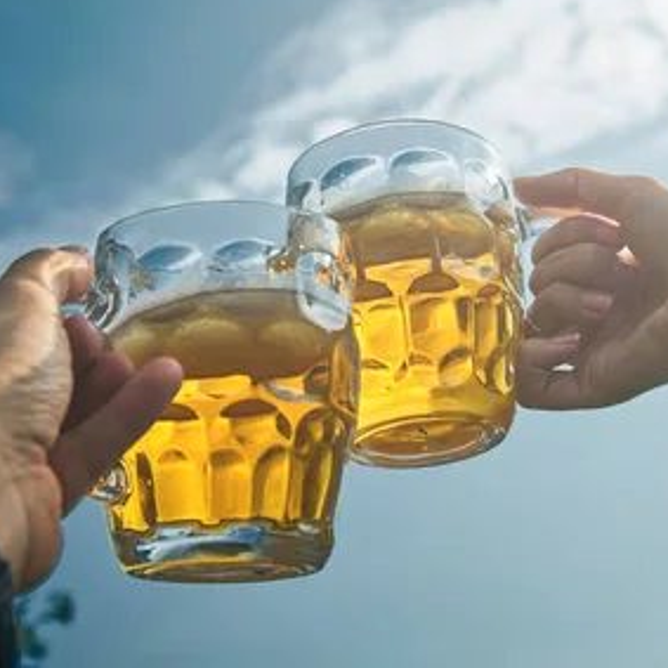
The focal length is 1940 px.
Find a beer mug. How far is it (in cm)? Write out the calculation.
Pixel: (232, 388)
Endpoints: (227, 204), (232, 581)
Size in the image = √((232 - 227)² + (581 - 204)²) = 377 px
Actual size ≈ 13.0 cm
Distance from the camera = focal length × actual size / size in the image = 1940 × 13.0 / 377 = 66.9 cm
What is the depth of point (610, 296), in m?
0.857
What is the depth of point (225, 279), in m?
0.670
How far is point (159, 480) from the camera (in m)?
0.666
